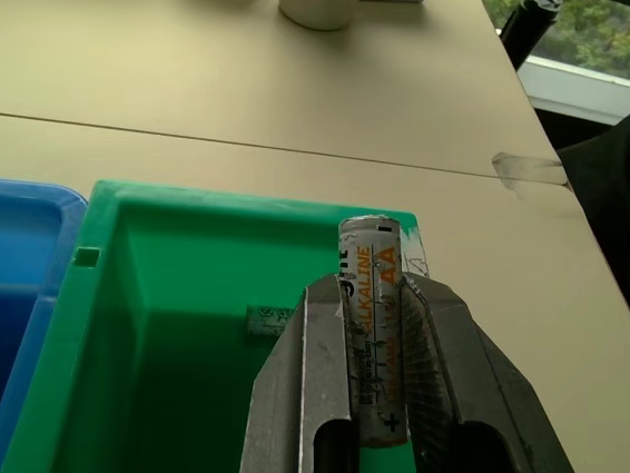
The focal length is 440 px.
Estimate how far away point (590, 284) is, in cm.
29.7
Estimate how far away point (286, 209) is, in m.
0.17
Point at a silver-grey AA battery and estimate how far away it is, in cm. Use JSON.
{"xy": [371, 327], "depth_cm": 8.9}
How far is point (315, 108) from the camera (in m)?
0.34
